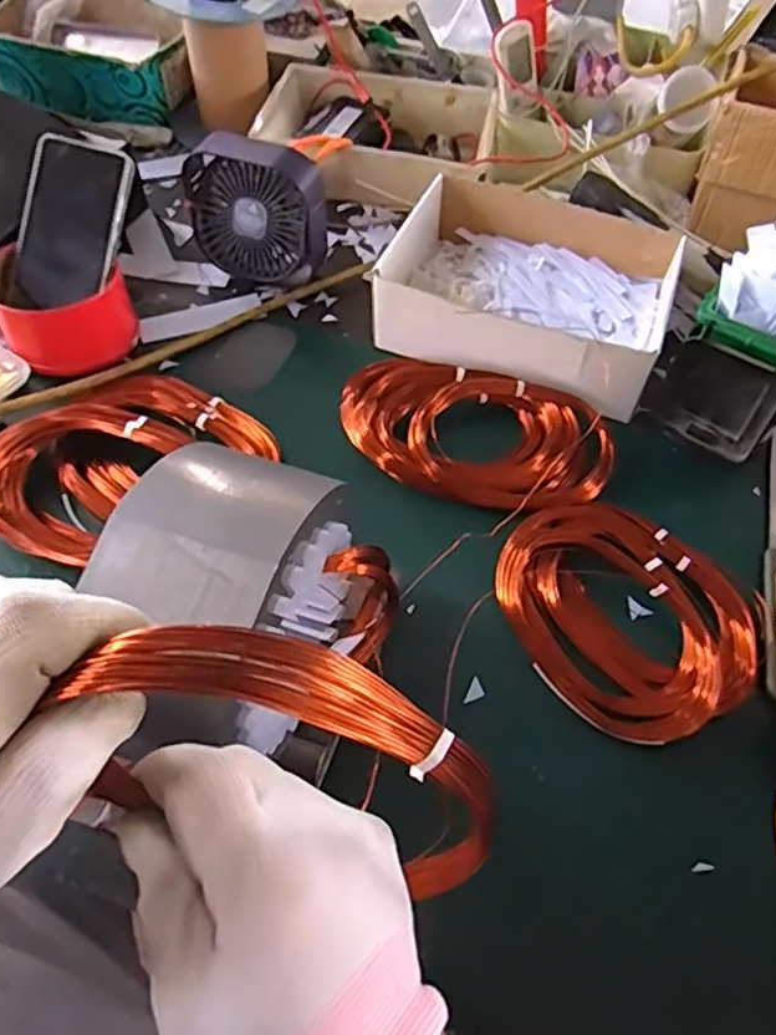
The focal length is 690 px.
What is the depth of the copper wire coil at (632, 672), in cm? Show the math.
Edge pixels: (537, 511), (707, 724)
Real size ≈ 19.0 cm
Apparent size = √((707 - 537)² + (724 - 511)²) = 273 px
Distance = focal length · real size / apparent size = 690 · 19.0 / 273 = 48.0 cm
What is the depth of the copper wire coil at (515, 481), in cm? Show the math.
Edge pixels: (339, 405), (614, 466)
Real size ≈ 22.8 cm
Apparent size = √((614 - 339)² + (466 - 405)²) = 282 px
Distance = focal length · real size / apparent size = 690 · 22.8 / 282 = 55.8 cm
